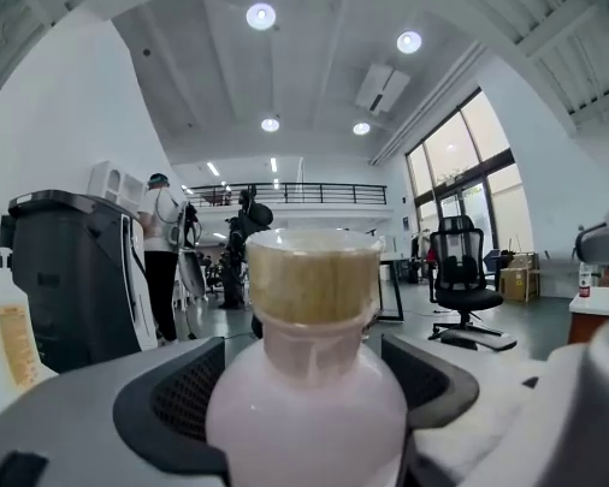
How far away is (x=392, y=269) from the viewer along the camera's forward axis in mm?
1960

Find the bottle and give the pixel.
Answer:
(313, 417)

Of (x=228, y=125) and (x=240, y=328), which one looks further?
(x=228, y=125)

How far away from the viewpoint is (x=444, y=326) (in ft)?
4.596

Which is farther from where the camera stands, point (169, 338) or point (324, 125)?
point (324, 125)

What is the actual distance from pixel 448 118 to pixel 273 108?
5.053 m

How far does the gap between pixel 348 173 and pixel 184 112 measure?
5.903m

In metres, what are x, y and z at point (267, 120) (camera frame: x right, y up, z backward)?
(-1.007, 3.398, -4.478)

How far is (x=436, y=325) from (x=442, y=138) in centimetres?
500.0

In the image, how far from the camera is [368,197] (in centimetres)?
633.9

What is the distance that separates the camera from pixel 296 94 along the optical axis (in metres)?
4.579

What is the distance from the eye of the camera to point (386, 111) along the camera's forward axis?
14.229ft

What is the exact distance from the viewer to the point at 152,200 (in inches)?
50.02

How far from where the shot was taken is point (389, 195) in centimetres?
618.5

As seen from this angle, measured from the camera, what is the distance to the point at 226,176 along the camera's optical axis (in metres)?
6.997

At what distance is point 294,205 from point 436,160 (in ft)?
14.602

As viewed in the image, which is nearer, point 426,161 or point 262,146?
point 426,161

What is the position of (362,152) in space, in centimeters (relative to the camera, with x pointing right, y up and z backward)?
(214.1, 338.8, -619.5)
